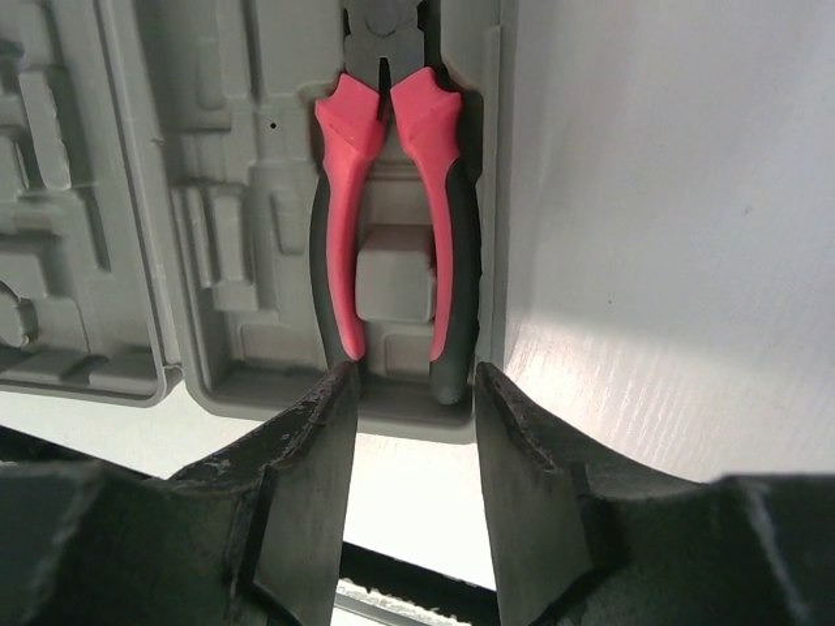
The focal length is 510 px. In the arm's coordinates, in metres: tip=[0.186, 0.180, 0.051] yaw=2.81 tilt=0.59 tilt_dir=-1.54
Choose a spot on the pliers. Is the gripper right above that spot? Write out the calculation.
Pliers: pixel (352, 116)
Where the gripper would land: (430, 342)
Gap right in the image ≈ -0.024 m
Gap up in the image ≈ 0.070 m
Image right, in the arm's axes = (cos(yaw), sin(yaw)) = (cos(2.81), sin(2.81)) = (-0.946, 0.326)
Image up, in the arm's axes = (-sin(yaw), cos(yaw)) = (-0.326, -0.946)
Move = gap right * image right + gap up * image up = -0.024 * (-0.946, 0.326) + 0.070 * (-0.326, -0.946) = (0.000, -0.074) m
New position = tip + move = (0.186, 0.180) + (0.000, -0.074) = (0.186, 0.106) m
Length of the move = sqrt(0.000^2 + (-0.074)^2) = 0.074 m
Lined up (within 0.02 m)? 0.074 >= 0.02, so no
